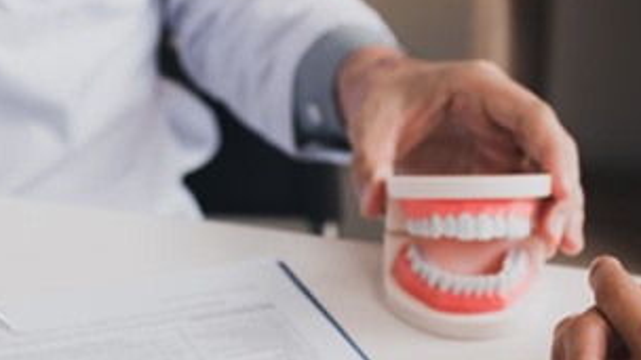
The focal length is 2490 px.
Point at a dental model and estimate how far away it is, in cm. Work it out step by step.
Pixel: (462, 251)
Edge pixels: (431, 331), (494, 175)
Span in pixels = sqrt((494 - 431)^2 + (331 - 175)^2) = 168 px
Physical span ≈ 8.0 cm
Distance from the camera = focal length * physical span / span in pixels = 2490 * 8.0 / 168 = 118.6 cm
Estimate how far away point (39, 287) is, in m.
1.229
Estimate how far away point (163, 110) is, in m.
1.599
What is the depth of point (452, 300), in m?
1.179
